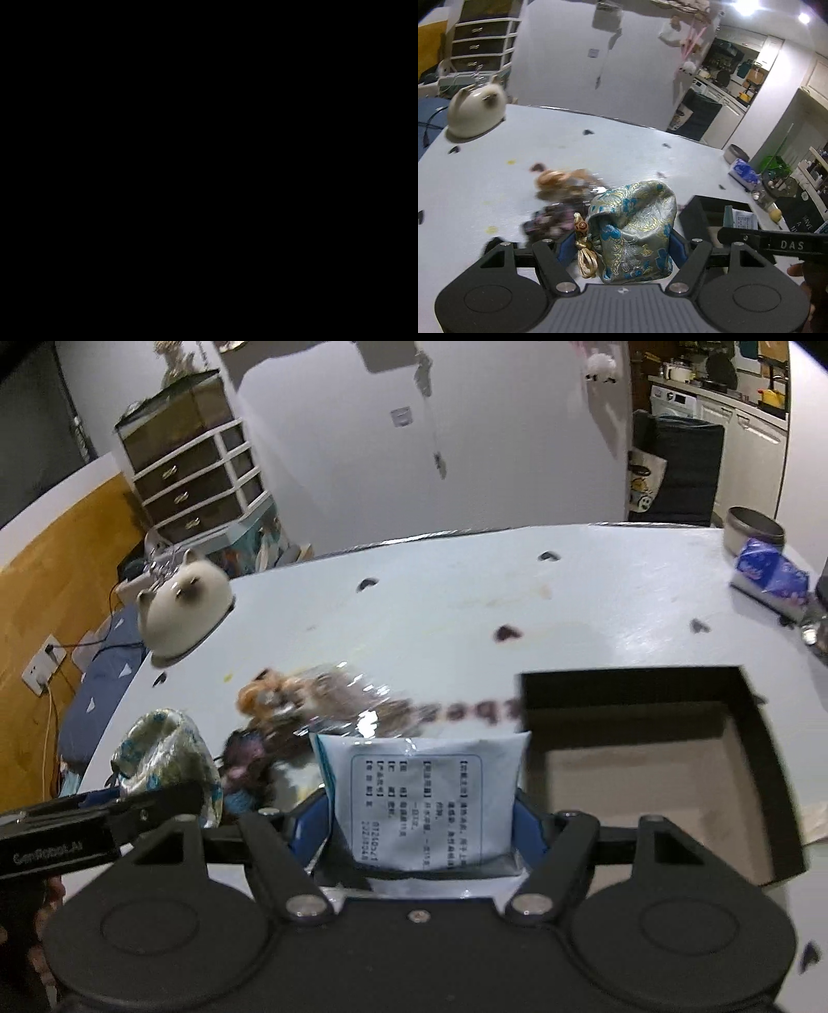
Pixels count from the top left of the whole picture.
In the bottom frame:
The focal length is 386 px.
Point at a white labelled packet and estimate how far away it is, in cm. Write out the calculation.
Position in the image: (420, 796)
Endpoints: (331, 803), (513, 803)
Size in pixels = 513 − 331 = 182 px
Real size ≈ 6.2 cm
Depth = focal length × real size ÷ size in pixels = 386 × 6.2 ÷ 182 = 13.1 cm
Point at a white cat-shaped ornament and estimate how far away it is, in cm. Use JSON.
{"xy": [181, 605], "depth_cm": 48.6}
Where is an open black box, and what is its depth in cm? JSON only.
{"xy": [647, 687], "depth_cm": 26.4}
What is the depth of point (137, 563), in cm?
93.9
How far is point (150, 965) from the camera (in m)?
0.033
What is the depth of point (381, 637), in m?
0.441
